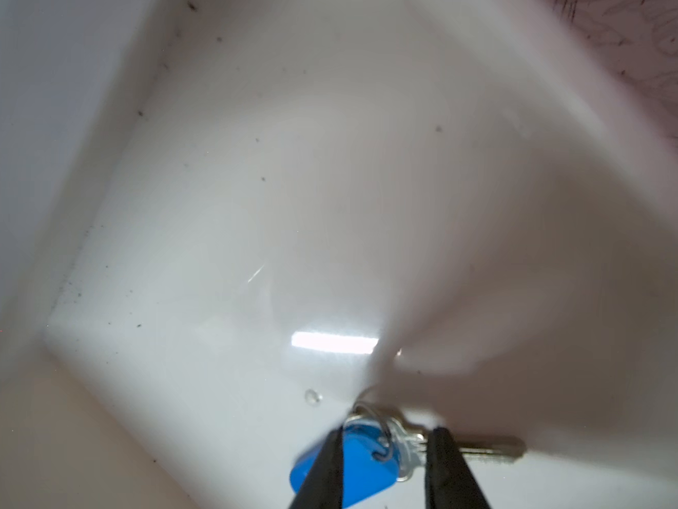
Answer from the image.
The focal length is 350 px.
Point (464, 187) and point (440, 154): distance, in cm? 0.9 cm
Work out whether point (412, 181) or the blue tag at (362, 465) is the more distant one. the blue tag at (362, 465)
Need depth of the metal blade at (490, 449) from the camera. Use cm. 9.5 cm
